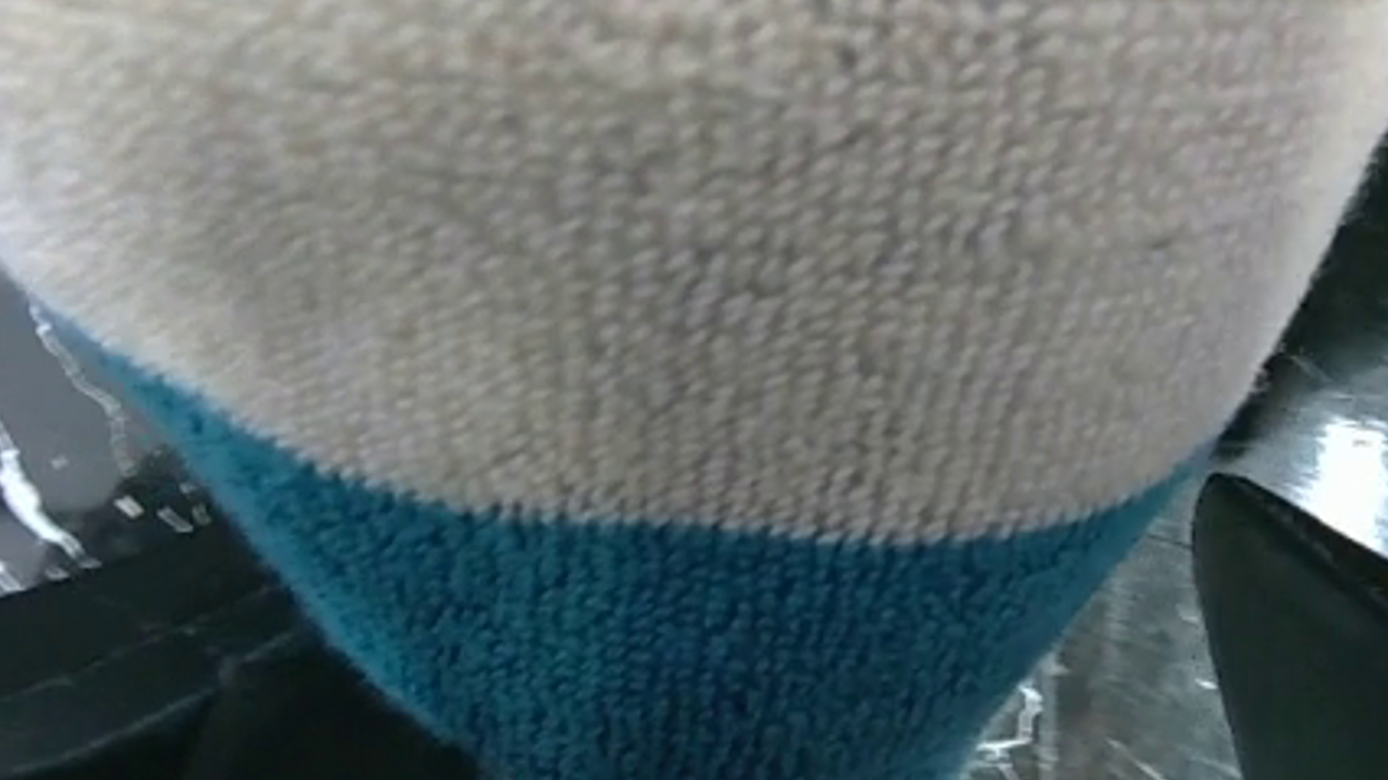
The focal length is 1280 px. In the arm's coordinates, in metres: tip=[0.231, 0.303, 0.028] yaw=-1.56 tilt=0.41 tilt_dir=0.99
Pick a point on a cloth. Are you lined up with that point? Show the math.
Cloth: at (694, 83)
Spot straight below the gripper: (907, 404)
Gap right in the picture: about 0.013 m (measured parallel to the ground, though from here the point appears left of the landing spot)
Gap up in the picture: about 0.081 m
Picture right, in the arm's axes = (cos(yaw), sin(yaw)) = (cos(-1.56), sin(-1.56)) = (0.011, -1.000)
Picture up, in the arm's axes = (-sin(yaw), cos(yaw)) = (1.000, 0.011)
Move = gap right * picture right + gap up * picture up = 0.013 * (0.011, -1.000) + 0.081 * (1.000, 0.011) = (0.081, -0.012) m
New position = tip + move = (0.231, 0.303) + (0.081, -0.012) = (0.312, 0.291) m
Distance to move = sqrt(0.081^2 + (-0.012)^2) = 0.082 m
Lined up (within 0.02 m)? 0.082 >= 0.02, so no
